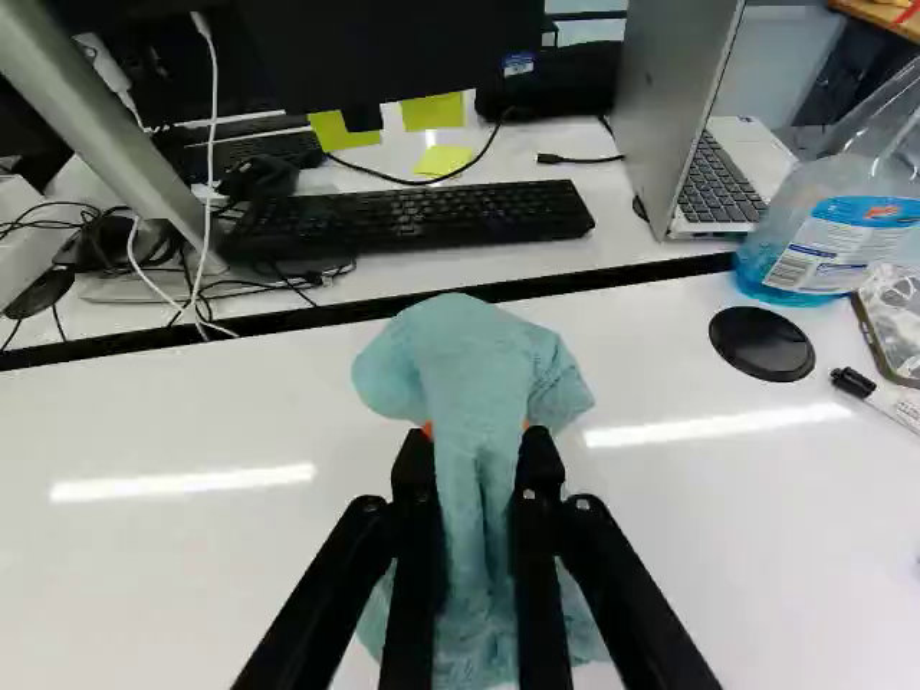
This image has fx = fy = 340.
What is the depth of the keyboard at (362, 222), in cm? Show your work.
Physical size ≈ 42.8 cm
Edge pixels: (229, 233), (586, 205)
Size in the image = √((586 − 229)² + (233 − 205)²) = 358 px
Depth = focal length × physical size / size in the image = 340 × 42.8 / 358 = 40.6 cm
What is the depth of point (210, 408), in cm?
31.1
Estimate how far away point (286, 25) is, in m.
0.277
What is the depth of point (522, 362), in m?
0.152
